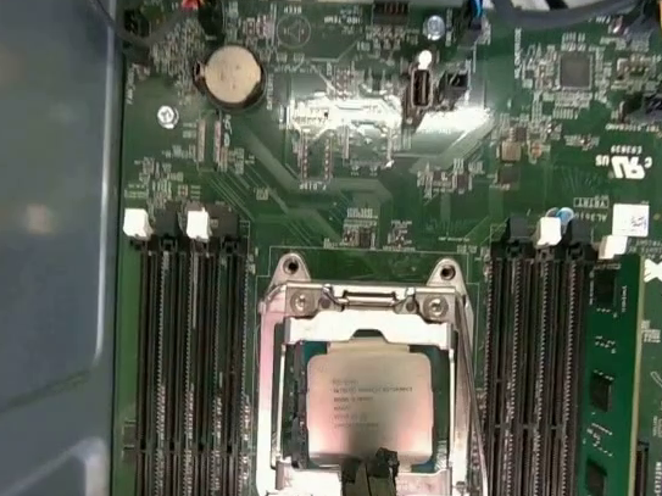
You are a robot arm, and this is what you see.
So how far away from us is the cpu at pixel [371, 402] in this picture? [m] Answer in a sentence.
The distance between the lens and the cpu at pixel [371, 402] is 0.167m.

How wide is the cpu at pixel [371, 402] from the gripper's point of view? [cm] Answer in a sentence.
The physical width of the cpu at pixel [371, 402] comes out to 4.4cm.

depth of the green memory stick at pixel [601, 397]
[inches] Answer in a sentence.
The range from the camera to the green memory stick at pixel [601, 397] is 6.2in.

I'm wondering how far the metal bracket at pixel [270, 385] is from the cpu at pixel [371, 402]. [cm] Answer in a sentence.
The direct distance between the cpu at pixel [371, 402] and the metal bracket at pixel [270, 385] works out to 3.7cm.

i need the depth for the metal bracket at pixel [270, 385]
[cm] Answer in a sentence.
The estimated depth of the metal bracket at pixel [270, 385] from the camera is 17.3cm.

